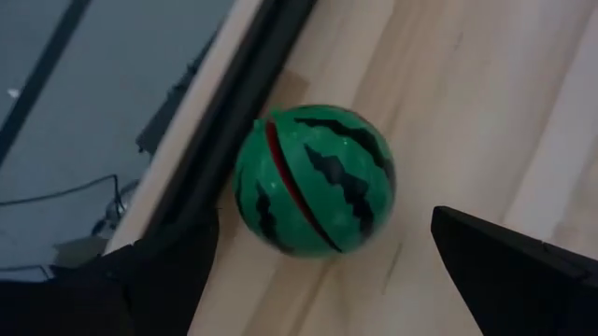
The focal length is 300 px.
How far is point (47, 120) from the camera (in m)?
0.80
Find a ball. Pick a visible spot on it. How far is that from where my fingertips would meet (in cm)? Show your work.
Where the fingertips would meet: pixel (328, 223), depth: about 11.0 cm
Ball: pixel (314, 180), depth: about 9.5 cm
Forward = object depth - fingertip depth = 9.5 - 11.0 = -1.5 cm
Right of the fingertips: about -0.6 cm
Down from the fingertips: about -1.6 cm
Straight-line distance = sqrt(forward^2 + right^2 + down^2) = sqrt((-1.5)^2 + (-0.6)^2 + (-1.6)^2) = 2.3 cm
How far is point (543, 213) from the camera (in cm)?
14.2
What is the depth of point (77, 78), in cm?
79.1
